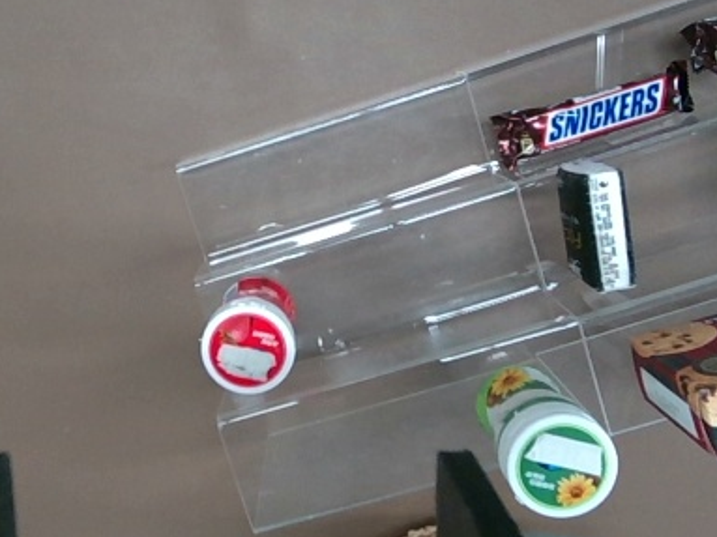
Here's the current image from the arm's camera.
the surface at (92, 500) camera depth: 624 millimetres
the surface at (304, 25) depth (from camera): 554 millimetres
estimated 3D distance, the surface at (92, 500) to the surface at (704, 100): 571 millimetres
